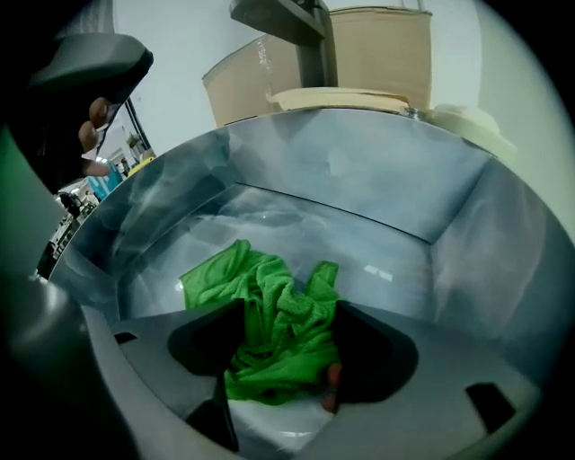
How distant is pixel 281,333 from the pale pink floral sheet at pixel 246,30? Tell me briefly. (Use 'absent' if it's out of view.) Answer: absent
Check whether the camera can see a green towel. Reply YES or NO. Answer: YES.
